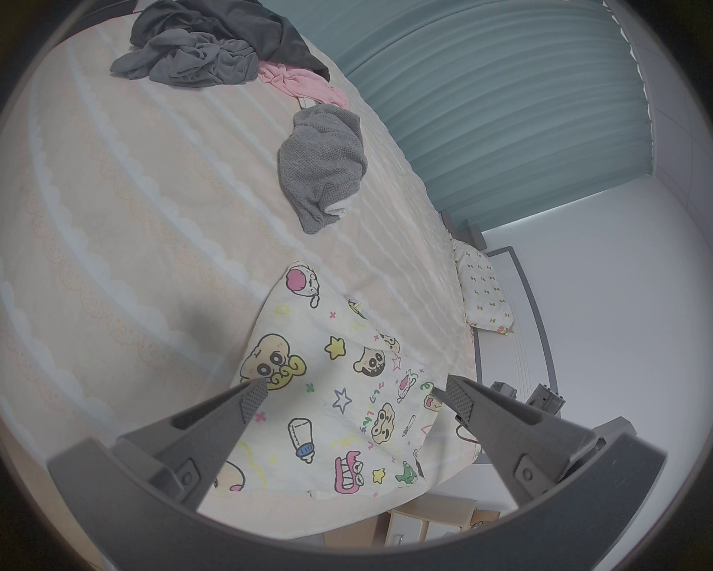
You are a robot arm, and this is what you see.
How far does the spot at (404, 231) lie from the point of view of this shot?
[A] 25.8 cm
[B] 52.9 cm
[B] 52.9 cm
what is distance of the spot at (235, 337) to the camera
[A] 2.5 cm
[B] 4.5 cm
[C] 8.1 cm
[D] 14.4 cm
[D] 14.4 cm
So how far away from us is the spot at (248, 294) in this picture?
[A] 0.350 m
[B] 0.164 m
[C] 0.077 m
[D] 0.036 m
[B] 0.164 m
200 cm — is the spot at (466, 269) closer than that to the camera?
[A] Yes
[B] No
[A] Yes
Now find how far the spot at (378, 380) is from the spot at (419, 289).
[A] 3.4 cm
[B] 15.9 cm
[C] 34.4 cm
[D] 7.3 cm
[C] 34.4 cm
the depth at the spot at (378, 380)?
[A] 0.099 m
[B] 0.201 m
[B] 0.201 m
